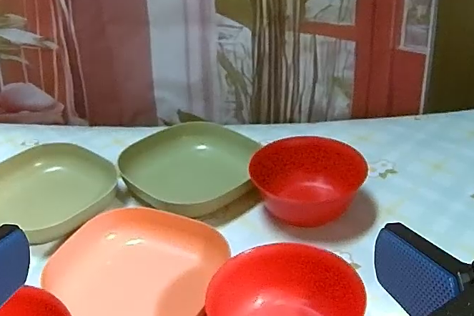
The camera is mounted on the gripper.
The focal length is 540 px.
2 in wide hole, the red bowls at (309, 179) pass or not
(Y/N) N
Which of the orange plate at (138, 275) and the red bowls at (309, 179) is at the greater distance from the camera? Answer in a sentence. Of the two, the orange plate at (138, 275) and the red bowls at (309, 179), the farther is the red bowls.
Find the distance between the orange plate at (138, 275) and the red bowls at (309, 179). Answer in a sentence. The estimated distance from the red bowls at (309, 179) to the orange plate at (138, 275) is 21.1 cm.
